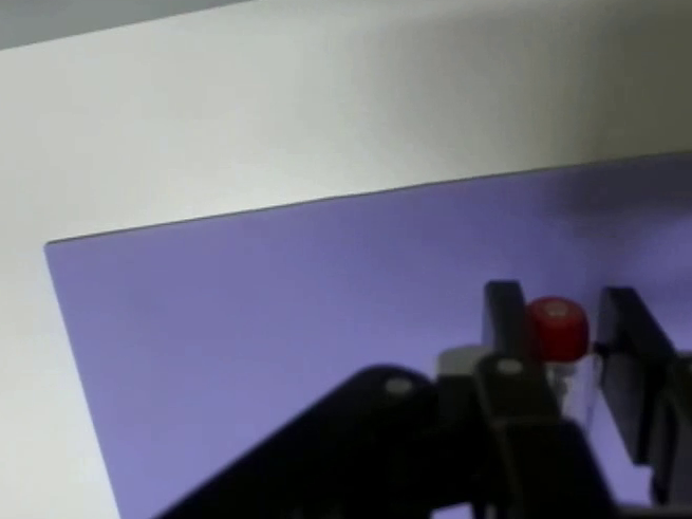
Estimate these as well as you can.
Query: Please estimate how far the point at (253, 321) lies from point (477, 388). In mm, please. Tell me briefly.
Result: Estimated: 134 mm.
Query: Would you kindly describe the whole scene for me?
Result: A flat purple sheet or mat lies on a pale surface, with a strip of grey visible at the top left corner. Toward the lower right, the dark fingers of a gripper sit on either side of a small item that has a red top and a clear lower part. Soft shadows fall across the upper right of the scene.
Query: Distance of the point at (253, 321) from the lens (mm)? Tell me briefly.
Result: About 245 mm from the camera.
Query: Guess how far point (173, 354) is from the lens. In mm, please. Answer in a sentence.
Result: The camera is 253 mm from point (173, 354).
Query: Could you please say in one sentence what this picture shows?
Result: A black gripper is positioned around a small clear object with a red top, above a purple sheet on a white surface.
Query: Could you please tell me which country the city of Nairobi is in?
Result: Nairobi is in Kenya.
